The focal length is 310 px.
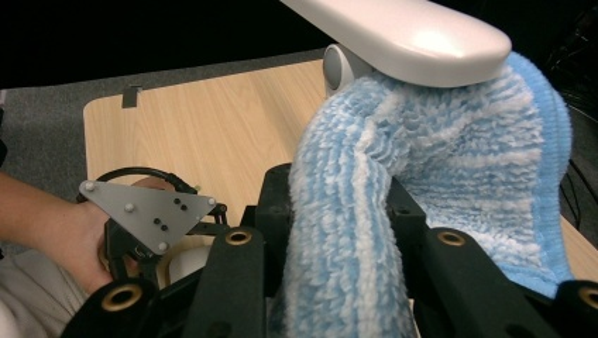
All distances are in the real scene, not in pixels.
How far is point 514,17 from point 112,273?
1796 mm

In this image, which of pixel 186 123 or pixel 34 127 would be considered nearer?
pixel 186 123

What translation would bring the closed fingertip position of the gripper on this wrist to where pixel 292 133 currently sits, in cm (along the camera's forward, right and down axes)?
(37.1, -1.8, -6.3)

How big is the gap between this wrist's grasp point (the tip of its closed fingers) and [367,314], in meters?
0.058

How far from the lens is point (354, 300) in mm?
60

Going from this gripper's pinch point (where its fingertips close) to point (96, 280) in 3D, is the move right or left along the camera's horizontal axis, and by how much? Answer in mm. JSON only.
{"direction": "left", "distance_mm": 174}

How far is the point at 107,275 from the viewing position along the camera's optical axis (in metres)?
0.255

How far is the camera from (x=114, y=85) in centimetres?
136.7

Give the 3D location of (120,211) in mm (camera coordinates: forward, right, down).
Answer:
(208, -122, 30)

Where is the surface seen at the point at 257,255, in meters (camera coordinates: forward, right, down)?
(0.063, -0.008, 0.018)

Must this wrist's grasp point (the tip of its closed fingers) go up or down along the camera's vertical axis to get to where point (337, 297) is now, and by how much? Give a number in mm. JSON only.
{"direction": "down", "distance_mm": 19}

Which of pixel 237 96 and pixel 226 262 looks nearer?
pixel 226 262

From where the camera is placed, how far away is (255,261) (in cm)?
6.2

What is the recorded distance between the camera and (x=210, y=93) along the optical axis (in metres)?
0.519

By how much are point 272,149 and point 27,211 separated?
284 millimetres

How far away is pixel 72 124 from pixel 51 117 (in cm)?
9.8

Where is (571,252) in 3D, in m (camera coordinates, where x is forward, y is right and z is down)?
(0.409, 0.368, 0.113)

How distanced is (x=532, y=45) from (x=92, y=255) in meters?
1.857

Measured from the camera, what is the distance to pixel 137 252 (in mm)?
254

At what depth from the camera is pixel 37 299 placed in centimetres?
35.0

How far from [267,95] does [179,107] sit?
145 mm

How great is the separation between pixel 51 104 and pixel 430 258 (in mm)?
1639

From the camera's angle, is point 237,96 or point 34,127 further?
point 34,127

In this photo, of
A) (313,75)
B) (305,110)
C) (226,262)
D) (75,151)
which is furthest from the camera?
(75,151)

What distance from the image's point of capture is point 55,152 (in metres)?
1.142

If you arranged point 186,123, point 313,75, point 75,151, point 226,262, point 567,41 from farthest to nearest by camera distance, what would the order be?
point 567,41
point 75,151
point 313,75
point 186,123
point 226,262

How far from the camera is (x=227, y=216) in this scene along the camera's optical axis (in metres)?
0.386
